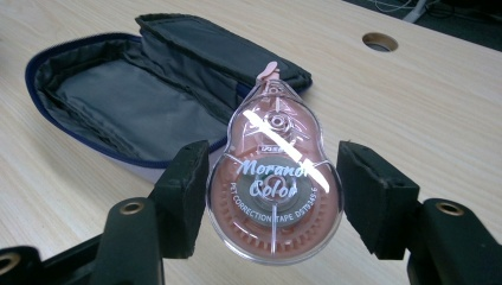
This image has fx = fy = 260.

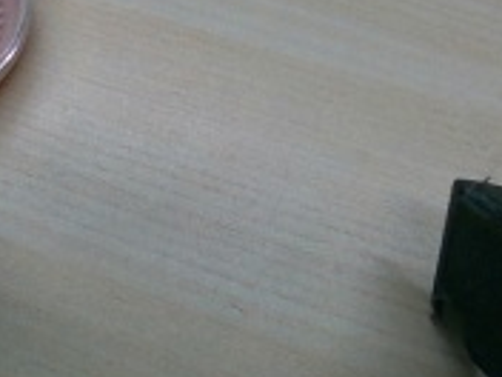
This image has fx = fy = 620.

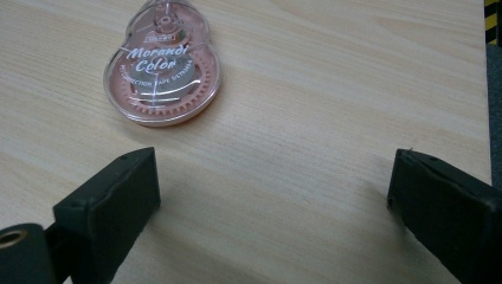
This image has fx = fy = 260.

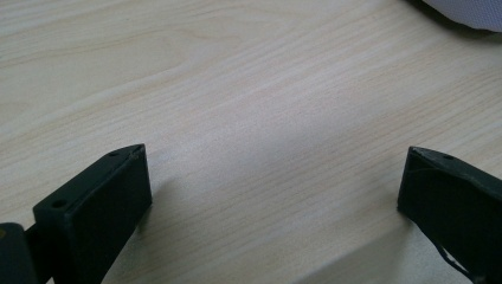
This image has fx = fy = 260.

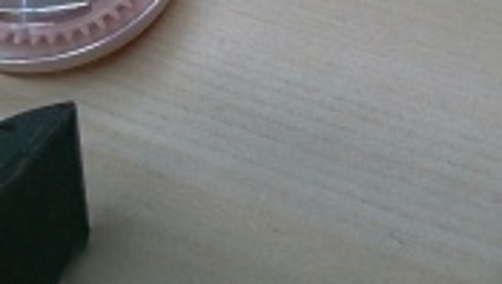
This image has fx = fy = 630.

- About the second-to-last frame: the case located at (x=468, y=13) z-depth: 13.7 cm
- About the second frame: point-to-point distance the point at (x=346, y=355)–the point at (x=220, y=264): 2.4 cm
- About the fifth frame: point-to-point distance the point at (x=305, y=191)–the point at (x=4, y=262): 5.1 cm
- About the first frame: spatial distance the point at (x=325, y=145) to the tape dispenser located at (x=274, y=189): 18.3 cm
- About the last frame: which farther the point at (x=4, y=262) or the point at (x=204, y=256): the point at (x=204, y=256)
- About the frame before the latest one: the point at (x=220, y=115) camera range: 12.1 cm
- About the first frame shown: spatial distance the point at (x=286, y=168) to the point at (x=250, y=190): 1.4 cm
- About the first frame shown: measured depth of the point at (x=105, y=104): 26.6 cm
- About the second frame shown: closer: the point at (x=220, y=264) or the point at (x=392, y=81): the point at (x=220, y=264)
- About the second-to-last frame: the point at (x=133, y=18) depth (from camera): 15.4 cm
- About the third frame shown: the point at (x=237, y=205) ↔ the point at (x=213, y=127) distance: 3.7 cm
